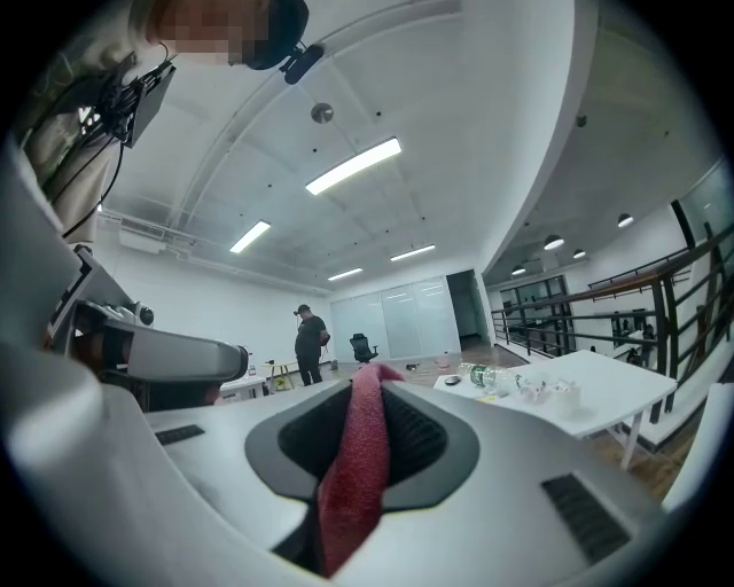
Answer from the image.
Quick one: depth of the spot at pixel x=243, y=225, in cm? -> 328 centimeters
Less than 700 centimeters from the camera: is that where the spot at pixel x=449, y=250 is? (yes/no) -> yes
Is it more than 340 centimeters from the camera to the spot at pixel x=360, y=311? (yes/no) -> yes
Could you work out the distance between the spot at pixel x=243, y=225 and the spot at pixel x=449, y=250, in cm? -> 550 centimeters
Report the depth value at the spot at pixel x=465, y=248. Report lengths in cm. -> 461 centimeters
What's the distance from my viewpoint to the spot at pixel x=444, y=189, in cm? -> 316 centimeters
